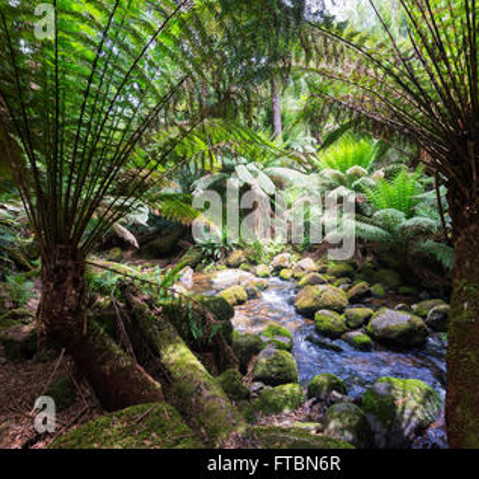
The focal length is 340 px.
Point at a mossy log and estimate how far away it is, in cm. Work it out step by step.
Location: (186, 377)
Endpoints: (126, 287), (227, 435)
Size in pixels = √((227 - 126)² + (435 - 287)²) = 179 px
Physical size ≈ 96.4 cm
Depth = focal length × physical size / size in pixels = 340 × 96.4 / 179 = 183.1 cm
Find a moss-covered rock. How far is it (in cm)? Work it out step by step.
Location: (133, 431)
Endpoints: (52, 443), (189, 428)
Size in pixels = √((189 - 52)² + (443 - 428)²) = 138 px
Physical size ≈ 58.6 cm
Depth = focal length × physical size / size in pixels = 340 × 58.6 / 138 = 144.4 cm
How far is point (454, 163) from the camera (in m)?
1.797
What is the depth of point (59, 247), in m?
1.568
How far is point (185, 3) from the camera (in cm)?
174.6
